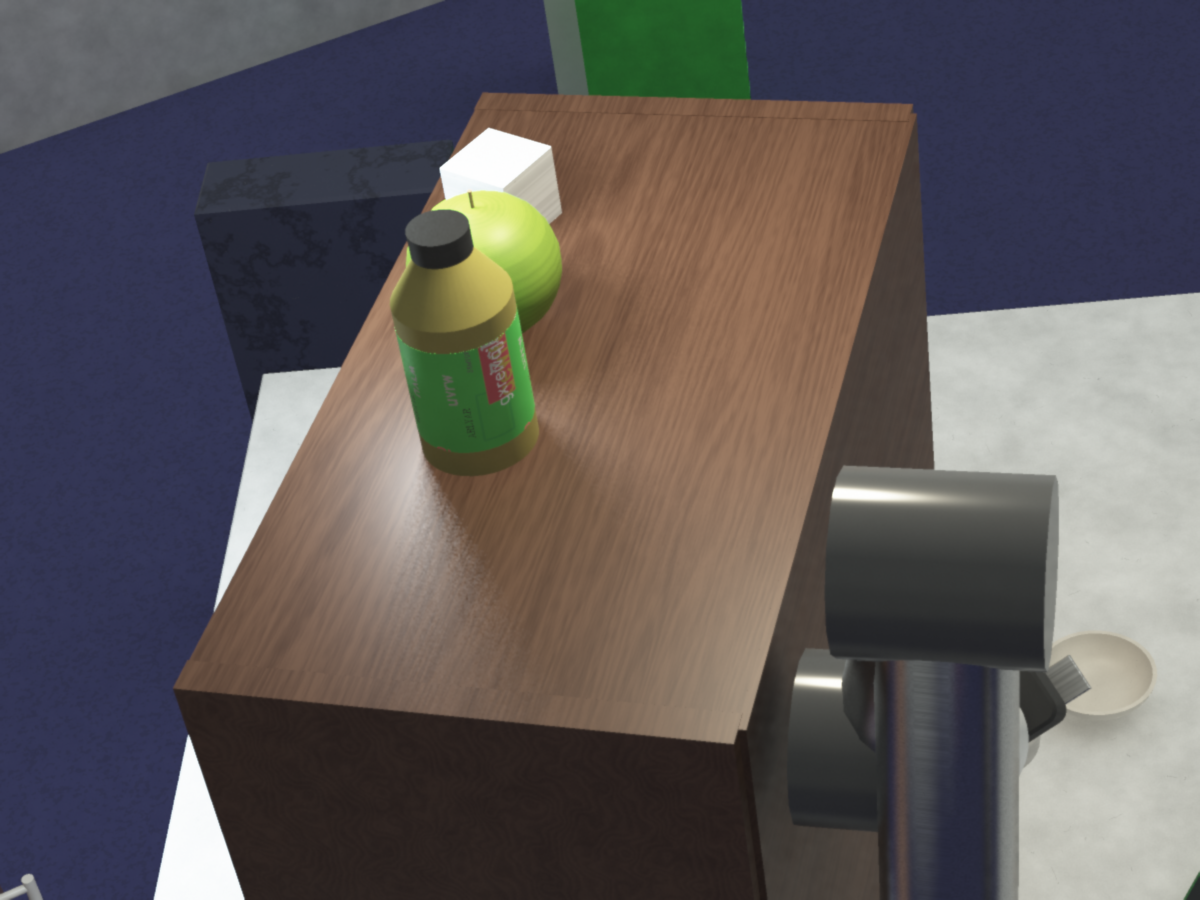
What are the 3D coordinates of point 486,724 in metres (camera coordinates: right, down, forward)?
(-0.049, 0.119, 1.056)

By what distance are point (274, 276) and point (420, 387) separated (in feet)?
5.583

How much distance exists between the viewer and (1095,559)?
1803mm

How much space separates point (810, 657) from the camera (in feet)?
3.501

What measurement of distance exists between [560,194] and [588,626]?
35.0 centimetres

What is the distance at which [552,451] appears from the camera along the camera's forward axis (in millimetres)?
1189

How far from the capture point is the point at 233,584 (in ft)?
3.750

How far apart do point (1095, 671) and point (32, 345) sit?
2.392 meters

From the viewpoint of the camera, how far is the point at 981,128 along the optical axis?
3.872m

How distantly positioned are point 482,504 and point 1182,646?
73.9cm

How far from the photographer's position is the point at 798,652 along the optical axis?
3.723 feet

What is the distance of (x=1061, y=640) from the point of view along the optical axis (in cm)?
171.3

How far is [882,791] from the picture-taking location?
1026mm

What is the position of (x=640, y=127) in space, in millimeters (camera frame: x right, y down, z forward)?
(23, -186, 1404)

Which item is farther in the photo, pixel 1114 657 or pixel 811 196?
pixel 1114 657

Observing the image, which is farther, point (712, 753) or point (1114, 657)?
point (1114, 657)

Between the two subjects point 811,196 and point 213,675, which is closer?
point 213,675
